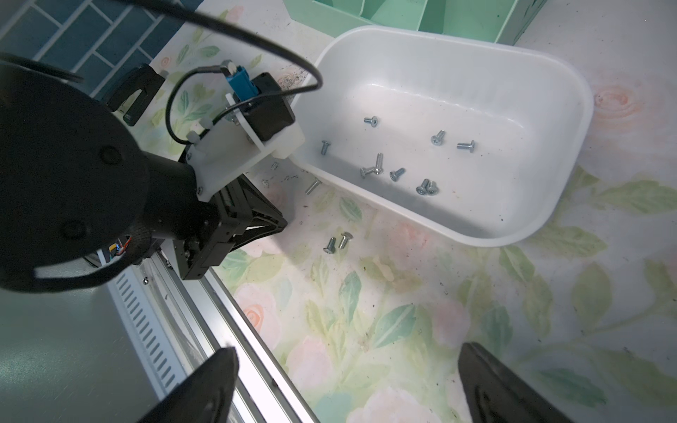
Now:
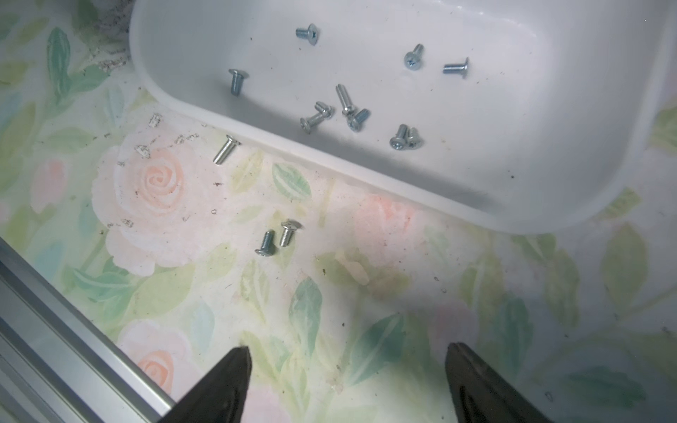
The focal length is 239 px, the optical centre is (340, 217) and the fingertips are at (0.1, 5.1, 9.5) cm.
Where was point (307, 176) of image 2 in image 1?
[360, 206]
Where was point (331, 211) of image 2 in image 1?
[373, 230]
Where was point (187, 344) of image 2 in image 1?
[274, 303]
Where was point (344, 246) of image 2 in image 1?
[379, 254]
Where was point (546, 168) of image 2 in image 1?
[525, 215]
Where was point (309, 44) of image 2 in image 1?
[371, 127]
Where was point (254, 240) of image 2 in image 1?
[323, 243]
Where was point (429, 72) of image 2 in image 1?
[448, 147]
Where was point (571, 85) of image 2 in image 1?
[547, 161]
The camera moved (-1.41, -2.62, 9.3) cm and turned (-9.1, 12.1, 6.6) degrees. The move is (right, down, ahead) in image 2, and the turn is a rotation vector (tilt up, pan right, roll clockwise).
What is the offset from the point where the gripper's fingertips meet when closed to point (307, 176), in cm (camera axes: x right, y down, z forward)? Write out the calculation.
In image 1: (360, 206)
Lens distortion: small
Without the rotation = (360, 206) rotated by (9.1, -12.1, -6.6) degrees = (306, 168)
Disparity in y = 168 − 176 = -8 px, too small to triangulate
Estimated depth ≈ 17.8 cm
Right of the camera ≈ -2.5 cm
Down from the camera ≈ -2.9 cm
Offset = (right, down, depth) − fingertips = (-2.5, -2.9, 17.8) − (0.1, 5.1, 9.5) = (-2.6, -8.0, 8.3) cm
Between the fingers? no
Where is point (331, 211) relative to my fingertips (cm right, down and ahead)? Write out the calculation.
In image 1: (373, 230)
Lens distortion: small, but non-square pixels can throw off triangulation
Estimated depth ≈ 17.4 cm
Right of the camera = (x − centre x) × depth / focal length = (331 − 340) × 17.4 / 239 = -0.7 cm
Down from the camera = (y − centre y) × depth / focal length = (211 − 217) × 17.4 / 239 = -0.4 cm
Offset = (right, down, depth) − fingertips = (-0.7, -0.4, 17.4) − (0.1, 5.1, 9.5) = (-0.8, -5.5, 7.9) cm
Between the fingers? no
